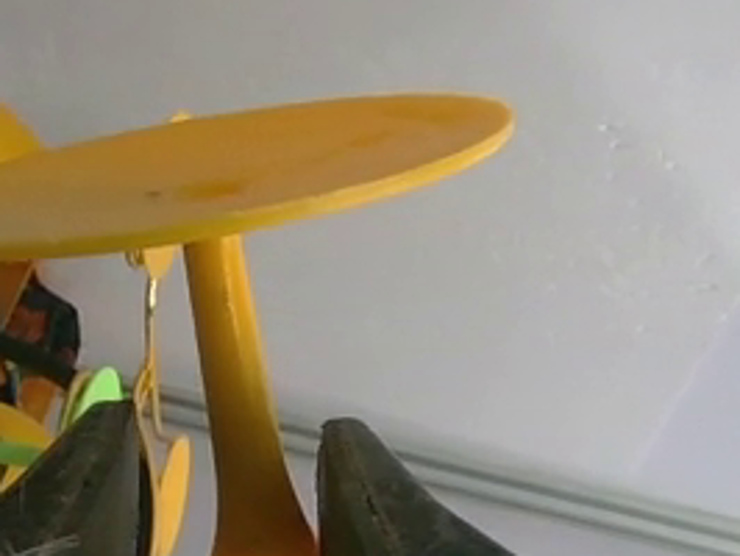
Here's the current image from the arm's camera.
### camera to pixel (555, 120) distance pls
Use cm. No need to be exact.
About 67 cm

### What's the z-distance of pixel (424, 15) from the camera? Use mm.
About 630 mm

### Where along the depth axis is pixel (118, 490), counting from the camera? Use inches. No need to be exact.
About 5 in

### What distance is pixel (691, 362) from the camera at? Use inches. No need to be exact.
About 33 in

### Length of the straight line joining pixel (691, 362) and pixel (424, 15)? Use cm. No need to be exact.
About 36 cm

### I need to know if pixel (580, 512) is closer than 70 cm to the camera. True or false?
False

